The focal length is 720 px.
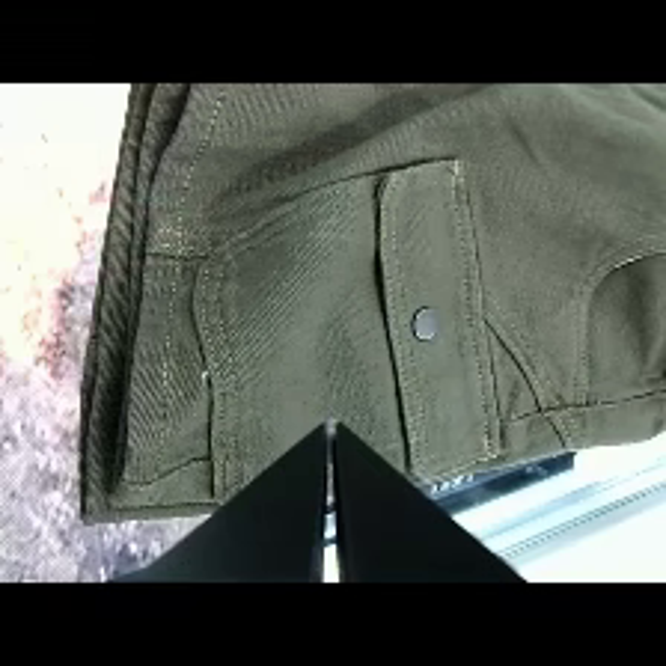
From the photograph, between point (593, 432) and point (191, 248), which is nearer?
point (191, 248)

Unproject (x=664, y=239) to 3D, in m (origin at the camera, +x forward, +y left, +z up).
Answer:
(0.399, -0.198, 0.059)

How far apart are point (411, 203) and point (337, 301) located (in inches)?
2.29

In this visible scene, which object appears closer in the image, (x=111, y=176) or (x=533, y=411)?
(x=111, y=176)

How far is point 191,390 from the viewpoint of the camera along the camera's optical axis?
28.7cm

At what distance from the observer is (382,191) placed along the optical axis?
320 millimetres

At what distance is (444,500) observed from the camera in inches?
15.81

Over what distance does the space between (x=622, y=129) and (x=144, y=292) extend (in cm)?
26.5

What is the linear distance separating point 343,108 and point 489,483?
0.754 feet

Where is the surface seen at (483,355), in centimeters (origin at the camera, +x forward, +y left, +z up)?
(36.0, -8.7, -0.5)

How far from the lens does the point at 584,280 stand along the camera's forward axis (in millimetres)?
387

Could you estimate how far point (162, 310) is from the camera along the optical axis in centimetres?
28.0

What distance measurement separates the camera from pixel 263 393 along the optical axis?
11.97 inches

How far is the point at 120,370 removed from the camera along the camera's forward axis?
0.280 m

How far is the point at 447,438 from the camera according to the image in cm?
35.7

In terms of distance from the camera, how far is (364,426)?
334 mm

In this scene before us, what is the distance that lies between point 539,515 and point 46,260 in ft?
1.055

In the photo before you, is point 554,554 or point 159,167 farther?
point 554,554

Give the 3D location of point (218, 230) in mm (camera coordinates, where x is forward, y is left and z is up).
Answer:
(288, 37, 46)

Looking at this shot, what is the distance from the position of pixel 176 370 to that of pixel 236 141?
0.093 meters
